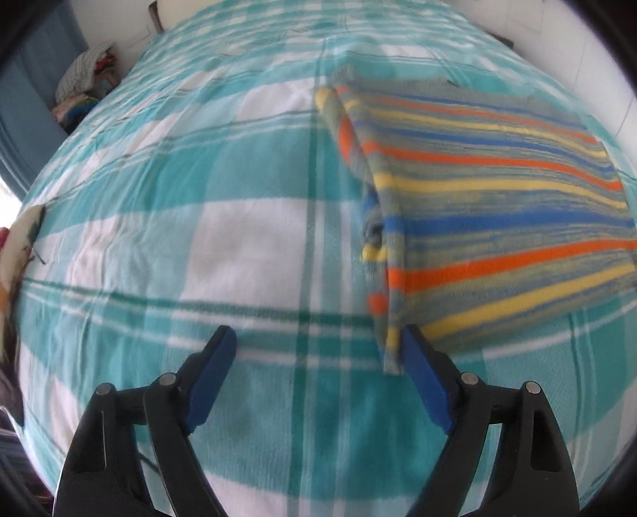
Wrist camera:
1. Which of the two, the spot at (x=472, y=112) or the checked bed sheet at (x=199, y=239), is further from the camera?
The more distant is the spot at (x=472, y=112).
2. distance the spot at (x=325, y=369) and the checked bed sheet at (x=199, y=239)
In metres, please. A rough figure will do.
Close to 0.11 metres.
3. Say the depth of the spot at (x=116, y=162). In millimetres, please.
Close to 215 millimetres.
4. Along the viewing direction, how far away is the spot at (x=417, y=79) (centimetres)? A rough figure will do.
Maybe 20 centimetres.
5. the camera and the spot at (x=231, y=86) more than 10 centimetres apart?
Yep
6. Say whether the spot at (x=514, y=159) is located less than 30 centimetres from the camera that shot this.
Yep
